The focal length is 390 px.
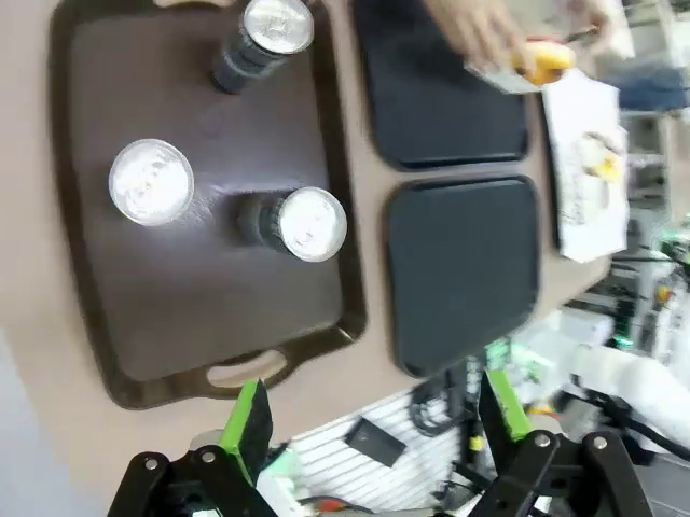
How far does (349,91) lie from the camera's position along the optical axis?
419mm

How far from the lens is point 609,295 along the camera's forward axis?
2407mm

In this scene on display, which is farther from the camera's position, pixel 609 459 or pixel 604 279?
pixel 604 279

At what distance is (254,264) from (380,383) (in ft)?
0.773

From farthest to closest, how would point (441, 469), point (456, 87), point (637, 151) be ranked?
point (637, 151), point (441, 469), point (456, 87)

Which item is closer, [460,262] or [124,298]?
[124,298]

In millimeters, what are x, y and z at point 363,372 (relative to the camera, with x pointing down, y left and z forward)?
(136, -24, 480)

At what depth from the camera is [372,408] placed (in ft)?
2.297

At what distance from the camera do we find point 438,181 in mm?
509

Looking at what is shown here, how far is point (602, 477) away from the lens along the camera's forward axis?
2.74 inches

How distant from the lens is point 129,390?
0.323 meters

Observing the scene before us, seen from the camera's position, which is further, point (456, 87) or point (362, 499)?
point (362, 499)

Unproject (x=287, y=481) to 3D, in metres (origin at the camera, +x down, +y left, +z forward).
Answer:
(0.376, 0.099, 0.599)

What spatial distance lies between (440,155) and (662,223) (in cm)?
271.4

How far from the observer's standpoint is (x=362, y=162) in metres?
0.441

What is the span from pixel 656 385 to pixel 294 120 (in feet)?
2.895

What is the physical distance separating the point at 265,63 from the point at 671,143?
9.514ft

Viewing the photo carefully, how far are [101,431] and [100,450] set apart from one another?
26mm

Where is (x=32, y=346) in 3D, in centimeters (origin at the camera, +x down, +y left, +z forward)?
(7.7, 29.2, 27.7)

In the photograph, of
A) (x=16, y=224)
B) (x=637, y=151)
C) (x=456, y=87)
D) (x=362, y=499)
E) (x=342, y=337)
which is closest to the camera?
(x=16, y=224)

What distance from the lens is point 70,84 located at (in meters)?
0.262

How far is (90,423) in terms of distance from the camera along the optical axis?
0.313 m

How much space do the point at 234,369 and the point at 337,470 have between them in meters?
0.419
